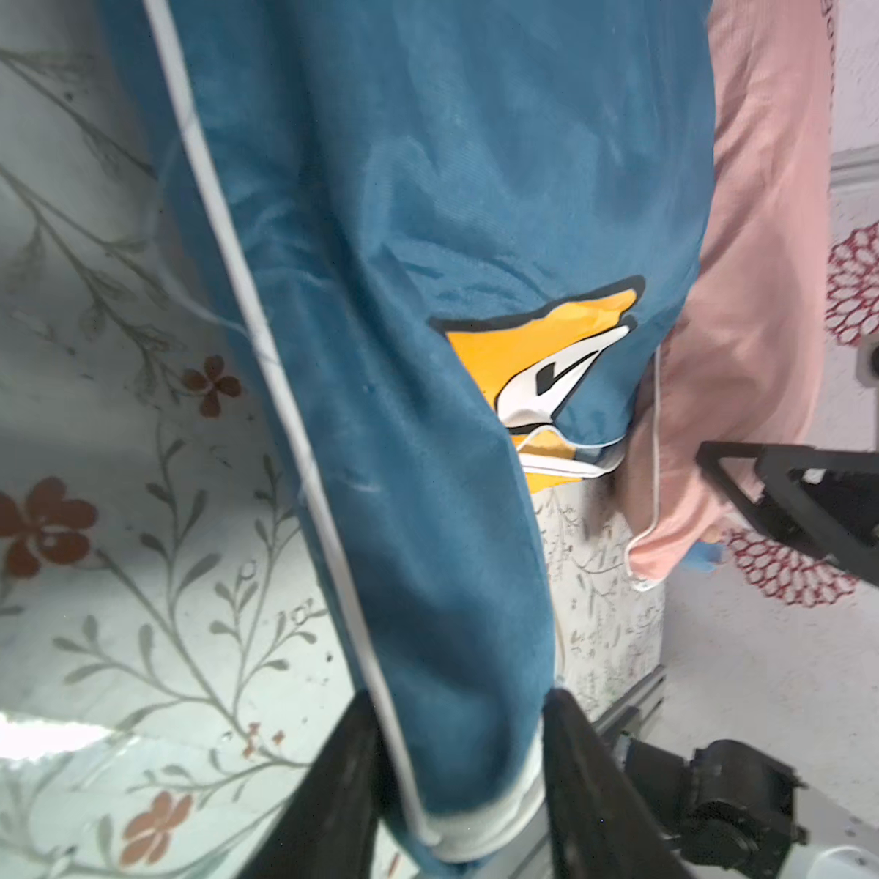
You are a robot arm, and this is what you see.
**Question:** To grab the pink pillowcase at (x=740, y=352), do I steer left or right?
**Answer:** right

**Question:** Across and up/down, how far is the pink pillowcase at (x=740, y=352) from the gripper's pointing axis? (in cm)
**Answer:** 19.0 to the right; 2.6 down

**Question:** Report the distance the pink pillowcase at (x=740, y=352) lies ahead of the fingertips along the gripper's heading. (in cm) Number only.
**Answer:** 29.1

